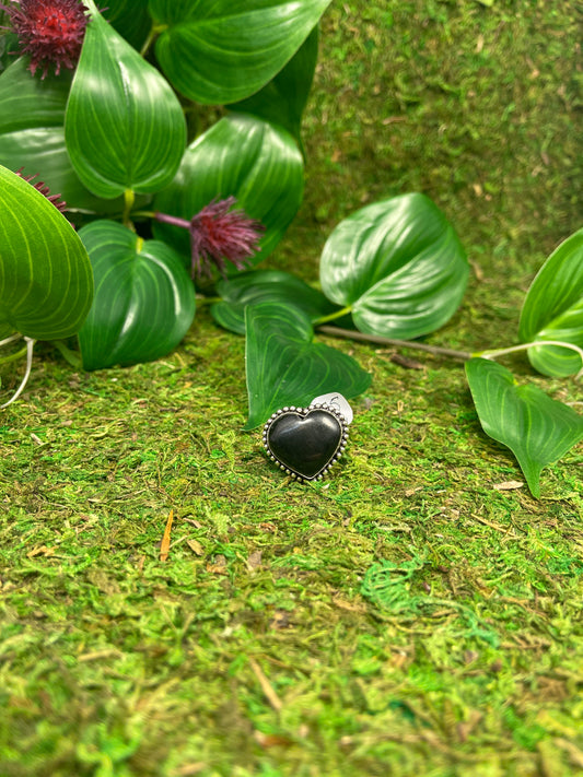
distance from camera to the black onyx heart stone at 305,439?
29.7 centimeters

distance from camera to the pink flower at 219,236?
36.2 centimeters

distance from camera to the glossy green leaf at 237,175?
38.4 centimeters

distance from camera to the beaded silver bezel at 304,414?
30.4 centimeters

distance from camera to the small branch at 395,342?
38.4 centimeters

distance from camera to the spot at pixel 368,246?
38.4 centimeters

